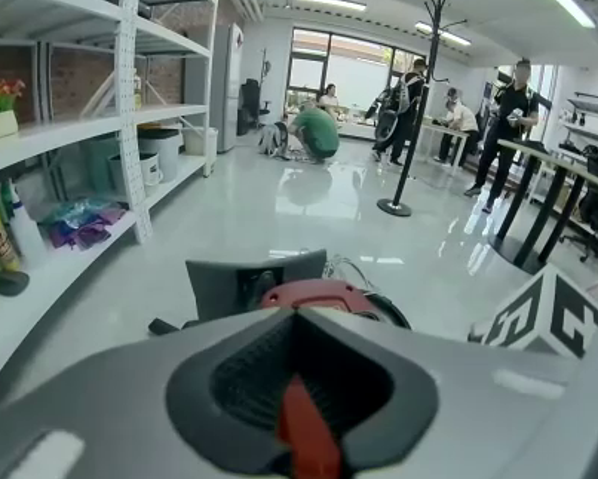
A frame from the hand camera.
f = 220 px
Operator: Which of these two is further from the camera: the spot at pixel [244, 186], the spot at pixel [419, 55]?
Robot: I'd go with the spot at pixel [419, 55].
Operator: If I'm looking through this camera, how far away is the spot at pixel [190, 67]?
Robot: About 1.81 m from the camera.
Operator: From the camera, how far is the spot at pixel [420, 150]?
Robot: The spot at pixel [420, 150] sits about 4.21 m away.
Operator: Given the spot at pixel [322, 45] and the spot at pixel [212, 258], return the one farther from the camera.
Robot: The spot at pixel [322, 45] sits farther back.
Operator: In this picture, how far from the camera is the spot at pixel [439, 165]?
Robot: Maybe 4.00 m.
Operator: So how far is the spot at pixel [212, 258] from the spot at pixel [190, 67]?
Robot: Estimated: 2.22 m.
